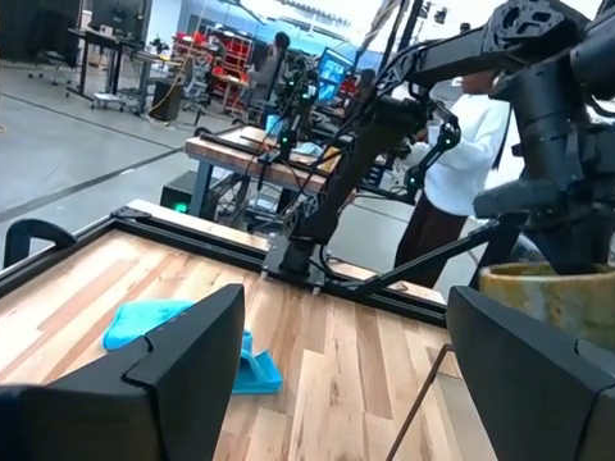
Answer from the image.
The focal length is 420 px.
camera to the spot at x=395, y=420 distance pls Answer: About 554 millimetres.
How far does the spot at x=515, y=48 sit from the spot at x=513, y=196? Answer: About 164 millimetres.
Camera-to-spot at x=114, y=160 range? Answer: About 3907 millimetres.
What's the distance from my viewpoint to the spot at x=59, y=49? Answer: About 5360 millimetres.
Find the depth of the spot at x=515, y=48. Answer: About 421 millimetres.
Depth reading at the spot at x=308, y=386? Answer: About 567 millimetres.
